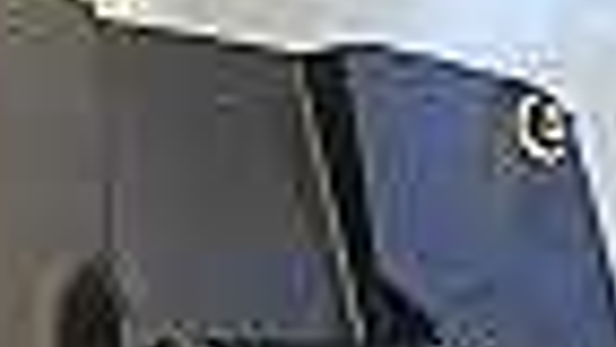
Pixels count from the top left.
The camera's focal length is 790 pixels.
Q: Is the camera more than 60 centimetres away from the point at (x=429, y=4)? Write 1 for yes and 0 for no.
A: 1
Q: Is the camera more than 100 centimetres away from the point at (x=151, y=238)? Write 1 for yes and 0 for no.
A: 0
Q: Is the camera more than 40 centimetres away from the point at (x=455, y=203)? Write 1 for yes and 0 for no.
A: 1
Q: Is the camera more than 30 centimetres away from the point at (x=82, y=117)? Write 1 for yes and 0 for no.
A: 1
Q: Is the camera more than 100 centimetres away from the point at (x=568, y=290)? Write 1 for yes and 0 for no.
A: 0
Q: Is the camera more than 70 centimetres away from the point at (x=39, y=203)? Write 1 for yes and 0 for no.
A: 0
Q: If I'm looking through this camera, how far away is the point at (x=429, y=203)? Report lengths in cm.
A: 59.8
Q: Judging from the image, how far is the point at (x=429, y=4) from the point at (x=39, y=203)? Report lengths in cm.
A: 75.7
